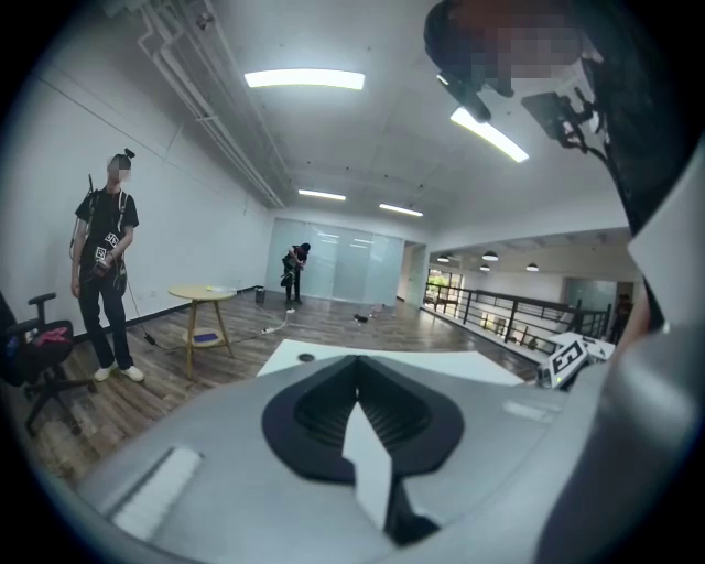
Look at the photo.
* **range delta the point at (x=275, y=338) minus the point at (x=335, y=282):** -2.90 m
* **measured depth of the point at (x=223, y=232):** 2.68 m
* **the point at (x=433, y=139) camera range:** 2.31 m
